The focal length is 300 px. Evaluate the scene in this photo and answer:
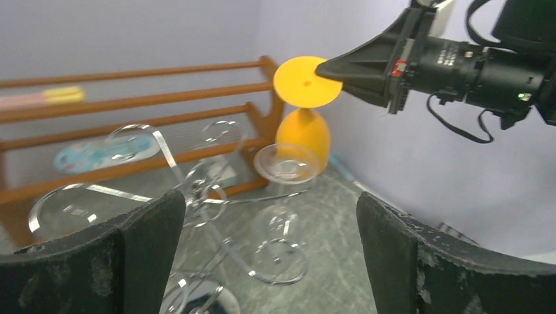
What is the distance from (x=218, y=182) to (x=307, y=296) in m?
0.31

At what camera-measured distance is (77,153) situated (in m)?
0.54

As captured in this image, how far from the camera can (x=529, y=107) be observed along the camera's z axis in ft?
0.91

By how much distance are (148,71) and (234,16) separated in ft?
1.28

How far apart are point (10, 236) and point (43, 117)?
9.18 inches

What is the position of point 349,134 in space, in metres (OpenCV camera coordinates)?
(0.199, -0.062, 0.842)

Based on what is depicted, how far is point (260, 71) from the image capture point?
620 mm

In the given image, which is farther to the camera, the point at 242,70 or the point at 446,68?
the point at 242,70

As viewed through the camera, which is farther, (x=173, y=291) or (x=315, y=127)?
(x=173, y=291)

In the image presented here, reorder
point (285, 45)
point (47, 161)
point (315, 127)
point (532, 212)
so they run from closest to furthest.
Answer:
point (315, 127)
point (47, 161)
point (532, 212)
point (285, 45)

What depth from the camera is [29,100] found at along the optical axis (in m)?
0.40

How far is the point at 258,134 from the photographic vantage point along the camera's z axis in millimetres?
709

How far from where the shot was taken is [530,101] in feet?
0.89

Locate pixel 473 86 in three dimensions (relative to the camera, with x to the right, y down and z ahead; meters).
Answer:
(0.187, -0.068, 0.284)

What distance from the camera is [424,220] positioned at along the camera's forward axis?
2.572ft

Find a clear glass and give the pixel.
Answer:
(287, 165)

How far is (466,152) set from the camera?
0.65 m

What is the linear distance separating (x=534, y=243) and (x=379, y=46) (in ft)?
2.04
